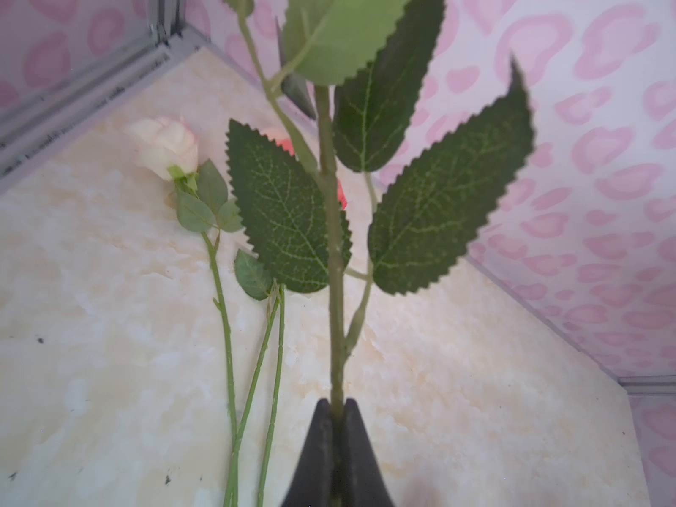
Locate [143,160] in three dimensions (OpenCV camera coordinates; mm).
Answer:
(-195, -87, 281)

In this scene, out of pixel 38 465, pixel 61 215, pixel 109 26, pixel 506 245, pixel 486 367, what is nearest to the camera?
pixel 38 465

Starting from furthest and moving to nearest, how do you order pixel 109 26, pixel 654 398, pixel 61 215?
pixel 654 398, pixel 109 26, pixel 61 215

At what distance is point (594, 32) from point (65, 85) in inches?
23.10

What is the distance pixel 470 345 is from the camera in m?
0.469

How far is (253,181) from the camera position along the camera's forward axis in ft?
0.262

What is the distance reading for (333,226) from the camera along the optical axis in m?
0.077

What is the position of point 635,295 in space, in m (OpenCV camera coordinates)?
(0.545, 0.071, 0.528)

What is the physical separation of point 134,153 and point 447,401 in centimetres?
48.8

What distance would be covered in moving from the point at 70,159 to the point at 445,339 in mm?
506

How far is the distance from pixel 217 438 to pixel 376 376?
18.9 cm

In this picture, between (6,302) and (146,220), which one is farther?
(146,220)

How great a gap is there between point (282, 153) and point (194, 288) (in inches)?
10.00

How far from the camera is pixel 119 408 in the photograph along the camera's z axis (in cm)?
22.9

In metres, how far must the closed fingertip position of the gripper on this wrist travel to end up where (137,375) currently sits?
0.231

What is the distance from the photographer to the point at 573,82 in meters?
0.333

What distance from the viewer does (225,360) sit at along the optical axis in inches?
11.02

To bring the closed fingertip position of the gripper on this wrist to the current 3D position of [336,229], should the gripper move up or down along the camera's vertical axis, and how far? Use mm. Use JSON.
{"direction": "up", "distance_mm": 57}

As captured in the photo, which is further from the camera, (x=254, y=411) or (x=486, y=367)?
(x=486, y=367)

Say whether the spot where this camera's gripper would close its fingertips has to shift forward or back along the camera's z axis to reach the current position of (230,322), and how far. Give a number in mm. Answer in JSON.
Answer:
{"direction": "forward", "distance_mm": 200}

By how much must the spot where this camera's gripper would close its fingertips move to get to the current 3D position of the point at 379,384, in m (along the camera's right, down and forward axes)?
(0.053, 0.104, 0.265)

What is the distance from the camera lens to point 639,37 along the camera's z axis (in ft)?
0.960

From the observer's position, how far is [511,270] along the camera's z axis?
1.904 feet

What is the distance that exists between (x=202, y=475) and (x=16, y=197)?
275 mm

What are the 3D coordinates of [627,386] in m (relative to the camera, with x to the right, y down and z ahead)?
(0.720, 0.308, 0.715)

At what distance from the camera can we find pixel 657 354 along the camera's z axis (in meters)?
0.626

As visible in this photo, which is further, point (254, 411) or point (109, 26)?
point (109, 26)
